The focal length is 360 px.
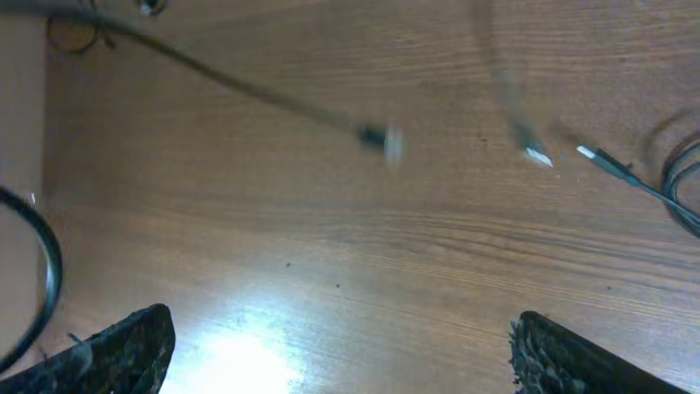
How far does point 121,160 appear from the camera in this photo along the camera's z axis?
0.57 metres

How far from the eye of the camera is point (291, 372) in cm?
42.3

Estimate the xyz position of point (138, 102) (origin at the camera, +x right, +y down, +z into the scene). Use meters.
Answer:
(-0.326, -0.148, 0.551)

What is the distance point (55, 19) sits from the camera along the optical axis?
657 millimetres

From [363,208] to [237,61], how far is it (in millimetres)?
260

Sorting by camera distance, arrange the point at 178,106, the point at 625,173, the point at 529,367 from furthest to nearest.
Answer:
the point at 178,106 → the point at 625,173 → the point at 529,367

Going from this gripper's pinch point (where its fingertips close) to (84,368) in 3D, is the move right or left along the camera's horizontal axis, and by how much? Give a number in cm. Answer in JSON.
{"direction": "left", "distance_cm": 4.7}

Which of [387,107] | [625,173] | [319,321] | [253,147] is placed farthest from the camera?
[253,147]

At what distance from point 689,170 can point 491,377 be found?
9.14 inches

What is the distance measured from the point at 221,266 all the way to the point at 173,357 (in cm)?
17.1

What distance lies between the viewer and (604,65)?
0.947 feet

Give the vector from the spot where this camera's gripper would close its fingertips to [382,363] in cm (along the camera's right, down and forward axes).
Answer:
(3.7, 14.1, 27.8)

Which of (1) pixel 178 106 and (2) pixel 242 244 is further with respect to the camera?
(1) pixel 178 106

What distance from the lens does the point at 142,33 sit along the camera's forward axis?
0.55m

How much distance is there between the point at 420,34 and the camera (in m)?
0.36

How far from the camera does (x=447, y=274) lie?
1.128 feet

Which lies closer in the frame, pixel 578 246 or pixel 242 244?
pixel 578 246

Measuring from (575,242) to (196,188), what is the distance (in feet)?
1.48

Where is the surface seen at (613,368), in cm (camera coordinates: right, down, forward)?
(4.8, 3.1, 6.3)

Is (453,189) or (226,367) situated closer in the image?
(453,189)

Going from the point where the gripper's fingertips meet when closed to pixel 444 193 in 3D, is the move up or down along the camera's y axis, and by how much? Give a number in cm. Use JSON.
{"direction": "up", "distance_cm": 3.8}

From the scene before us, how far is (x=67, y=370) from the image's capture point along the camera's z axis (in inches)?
2.39

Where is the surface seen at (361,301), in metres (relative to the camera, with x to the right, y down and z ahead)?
(0.016, 0.113, 0.384)

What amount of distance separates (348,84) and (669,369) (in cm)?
37.4

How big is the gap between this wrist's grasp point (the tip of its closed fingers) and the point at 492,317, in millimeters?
278

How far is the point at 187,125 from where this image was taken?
502 mm

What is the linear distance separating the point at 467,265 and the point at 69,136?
706 millimetres
